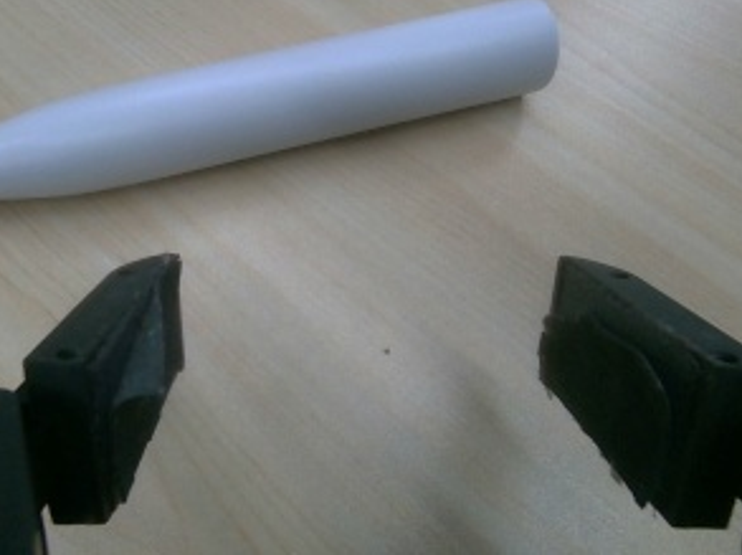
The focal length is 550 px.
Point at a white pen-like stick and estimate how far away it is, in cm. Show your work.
Location: (165, 125)
Edges: (155, 76), (176, 170)
Span in the image = √((176 - 155)² + (170 - 76)²) = 96 px
True span ≈ 2.4 cm
Distance = focal length × true span / span in the image = 550 × 2.4 / 96 = 13.8 cm
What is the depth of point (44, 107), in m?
0.14
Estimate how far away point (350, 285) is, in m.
0.14
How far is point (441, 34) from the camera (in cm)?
14.4
